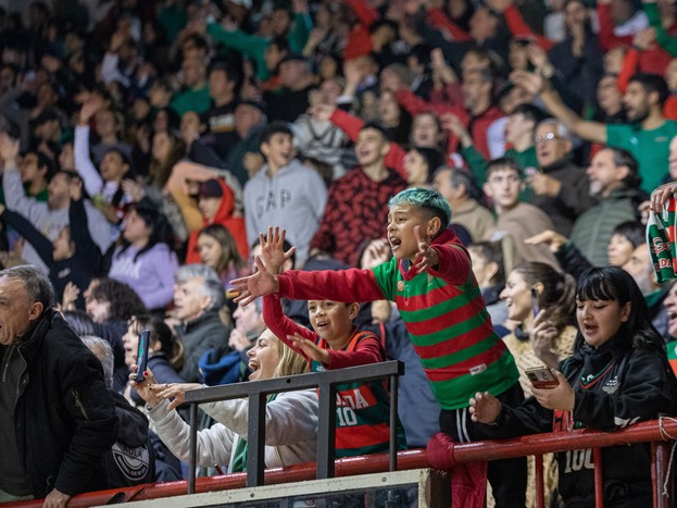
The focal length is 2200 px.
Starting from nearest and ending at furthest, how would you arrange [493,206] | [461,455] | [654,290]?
[461,455]
[654,290]
[493,206]

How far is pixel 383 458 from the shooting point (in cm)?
669

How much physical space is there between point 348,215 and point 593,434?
8.47 metres

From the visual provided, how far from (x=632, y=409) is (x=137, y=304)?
7.27 m

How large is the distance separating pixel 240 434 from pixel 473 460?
1.10 m

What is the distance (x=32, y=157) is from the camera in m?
17.2

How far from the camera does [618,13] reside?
50.5 ft

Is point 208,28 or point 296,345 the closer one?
point 296,345

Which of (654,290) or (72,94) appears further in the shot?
(72,94)

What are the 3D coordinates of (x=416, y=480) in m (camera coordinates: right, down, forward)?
(0.22, 0.65, 6.32)

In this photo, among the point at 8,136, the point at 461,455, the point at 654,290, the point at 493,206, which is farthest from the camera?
the point at 8,136

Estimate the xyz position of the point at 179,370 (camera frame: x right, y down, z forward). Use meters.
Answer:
(-0.76, 0.56, 10.62)

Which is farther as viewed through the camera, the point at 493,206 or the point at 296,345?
the point at 493,206

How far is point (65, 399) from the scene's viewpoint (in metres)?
7.63

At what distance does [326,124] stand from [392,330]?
18.0ft

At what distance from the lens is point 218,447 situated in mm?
7838

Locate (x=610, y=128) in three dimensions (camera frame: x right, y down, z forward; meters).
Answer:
(1.76, -0.81, 14.22)

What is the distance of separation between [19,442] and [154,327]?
9.48 feet

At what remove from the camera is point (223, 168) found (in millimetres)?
16480

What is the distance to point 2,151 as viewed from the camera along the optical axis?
1731cm

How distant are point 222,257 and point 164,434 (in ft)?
24.0

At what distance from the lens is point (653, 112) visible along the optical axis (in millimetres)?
13862

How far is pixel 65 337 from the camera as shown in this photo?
777cm
